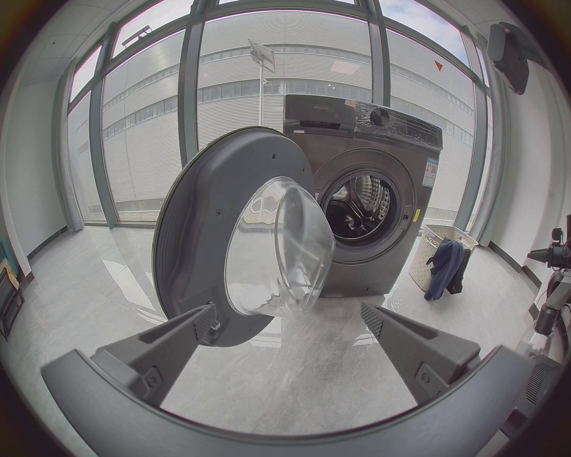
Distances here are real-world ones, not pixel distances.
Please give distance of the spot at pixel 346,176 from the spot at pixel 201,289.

491mm

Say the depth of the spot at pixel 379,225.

618mm

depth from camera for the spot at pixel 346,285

685mm

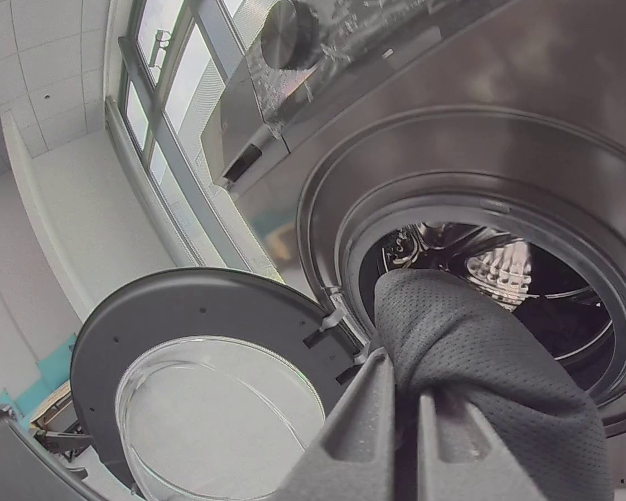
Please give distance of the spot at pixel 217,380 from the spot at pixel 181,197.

3038mm

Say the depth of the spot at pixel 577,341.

295mm

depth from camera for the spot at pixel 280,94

243mm

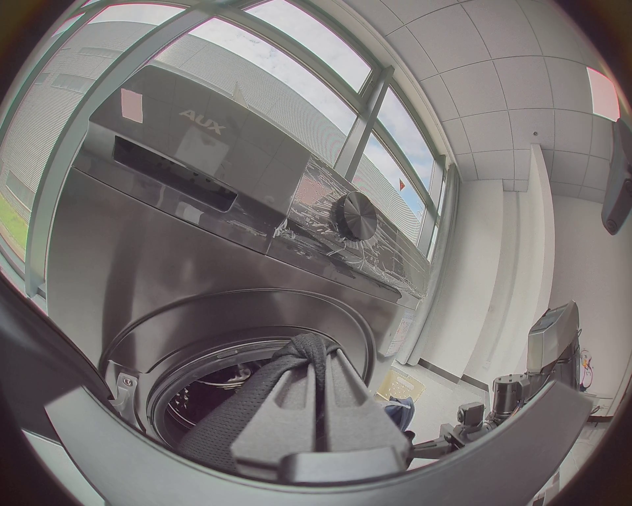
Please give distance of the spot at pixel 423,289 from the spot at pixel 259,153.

394mm

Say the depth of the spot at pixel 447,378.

1502mm

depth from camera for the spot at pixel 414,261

312mm

